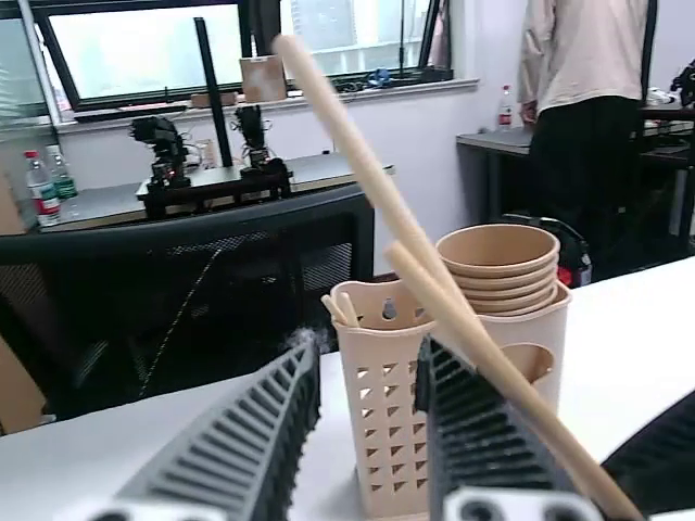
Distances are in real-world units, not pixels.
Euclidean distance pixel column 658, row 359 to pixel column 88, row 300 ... 578 mm
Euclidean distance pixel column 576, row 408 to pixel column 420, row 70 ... 2165 mm
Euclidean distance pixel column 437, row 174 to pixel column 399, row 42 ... 632 mm
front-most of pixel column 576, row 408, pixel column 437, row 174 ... pixel column 576, row 408
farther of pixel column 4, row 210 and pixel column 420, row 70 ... pixel column 420, row 70
